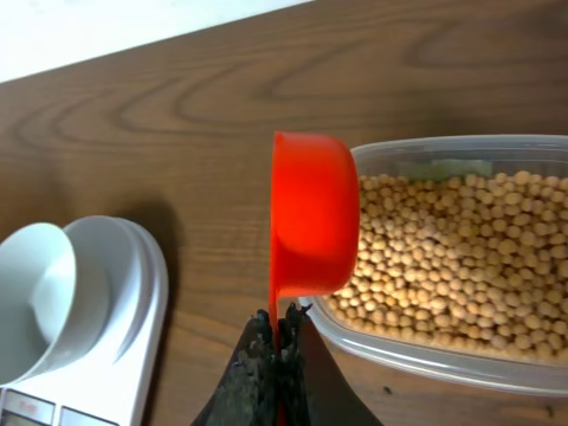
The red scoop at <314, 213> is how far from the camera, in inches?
3.8
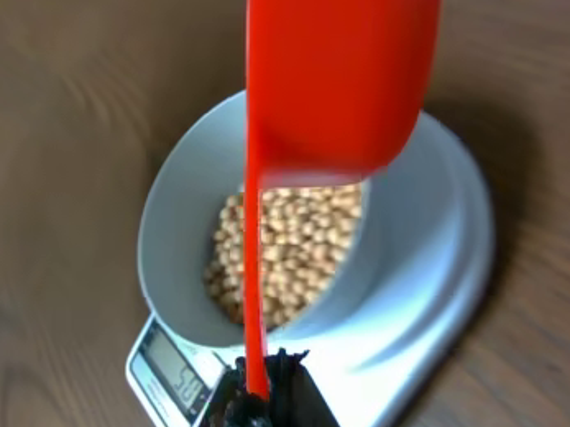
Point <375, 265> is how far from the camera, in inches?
8.6
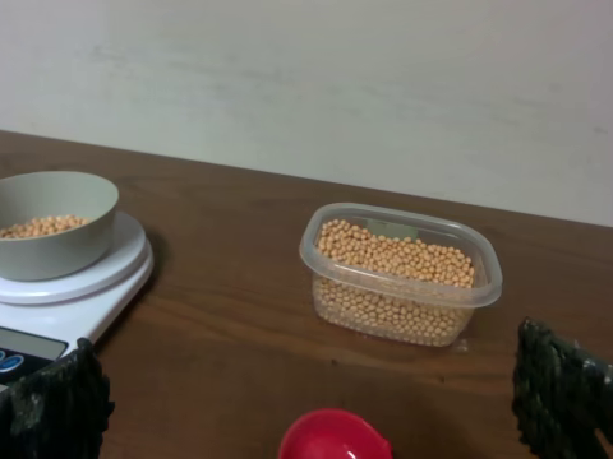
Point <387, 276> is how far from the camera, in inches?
12.0
